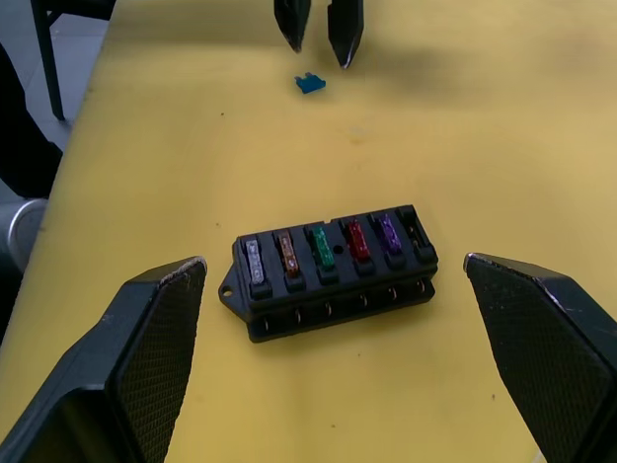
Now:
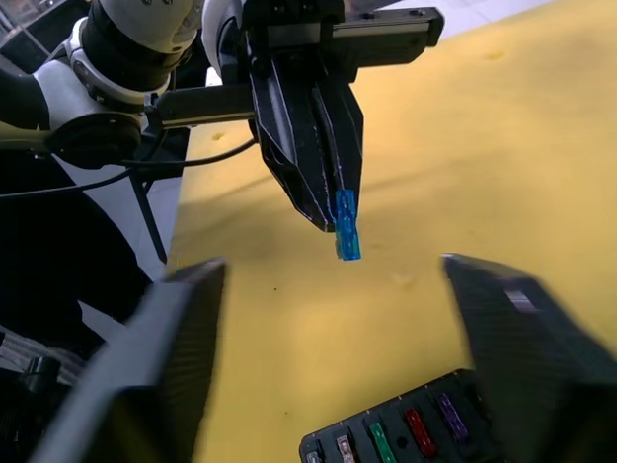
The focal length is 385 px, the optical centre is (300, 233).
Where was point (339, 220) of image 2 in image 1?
moved
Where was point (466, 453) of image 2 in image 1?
[395, 262]
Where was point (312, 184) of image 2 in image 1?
moved
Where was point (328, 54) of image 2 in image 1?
out of view
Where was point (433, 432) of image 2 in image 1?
[369, 244]
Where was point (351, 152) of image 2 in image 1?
moved
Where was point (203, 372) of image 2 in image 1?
on the gripper
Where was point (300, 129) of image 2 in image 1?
moved
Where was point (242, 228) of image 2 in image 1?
[190, 51]
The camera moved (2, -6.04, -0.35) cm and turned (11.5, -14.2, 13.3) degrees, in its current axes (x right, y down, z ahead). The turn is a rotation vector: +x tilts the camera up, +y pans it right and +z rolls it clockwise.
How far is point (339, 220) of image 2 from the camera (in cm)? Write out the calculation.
Same point in image 1: it moved, so can't triangulate
Depth by eye ≈ 10.7 cm
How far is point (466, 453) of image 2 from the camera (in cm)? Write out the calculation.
Same point in image 1: (395, 262)
Lens distortion: small
With the camera's turn undone = (395, 262) rotated by (-11.5, 14.2, -13.3) degrees = (524, 311)
Disparity in y = 311 − 453 = -142 px
Pixels from centre = 311 − 233 = 78 px
Depth = (focal length × move down − pixels from centre × move ahead) / disparity = (385 × (-6.04) − 78 × (-0.35)) / (-142) = (-2325.4 − (-27.3)) / (-142) = -2298.1 / (-142) = 16.2 cm
